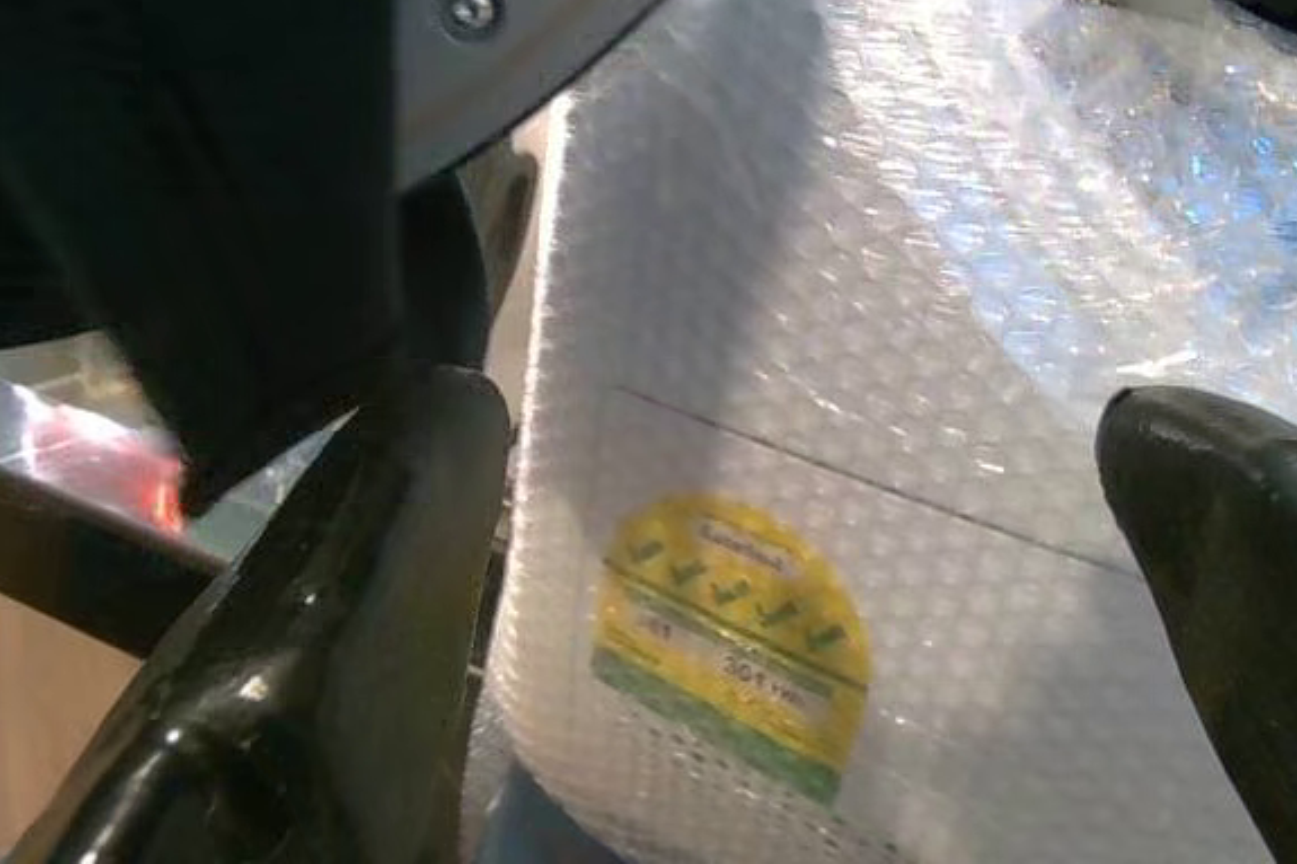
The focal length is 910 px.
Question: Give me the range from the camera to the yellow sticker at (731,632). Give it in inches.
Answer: 9.8 in

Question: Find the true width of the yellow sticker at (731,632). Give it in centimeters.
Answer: 8.2 cm

